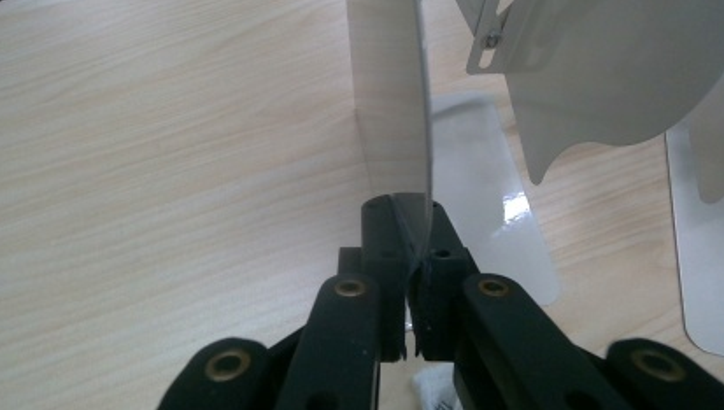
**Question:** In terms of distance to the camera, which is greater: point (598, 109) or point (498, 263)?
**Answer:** Point (498, 263).

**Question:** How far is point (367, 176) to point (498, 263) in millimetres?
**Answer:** Approximately 86 millimetres.

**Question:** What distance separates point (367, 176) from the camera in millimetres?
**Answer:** Approximately 220 millimetres.

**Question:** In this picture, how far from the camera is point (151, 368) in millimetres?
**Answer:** Approximately 185 millimetres.

